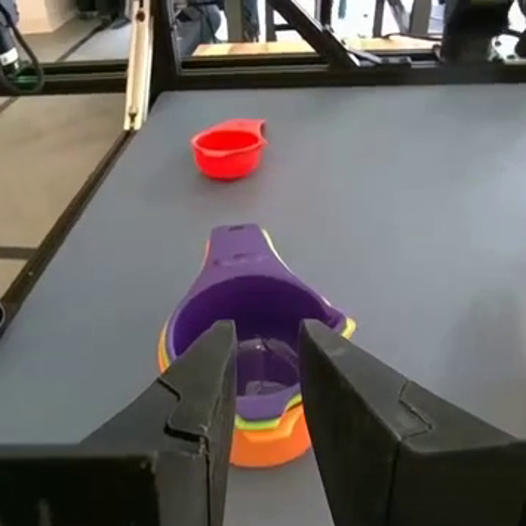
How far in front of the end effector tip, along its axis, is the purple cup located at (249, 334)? 13.7 centimetres
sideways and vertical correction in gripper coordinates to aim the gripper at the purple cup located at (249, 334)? right by 0.1 centimetres, down by 7.1 centimetres
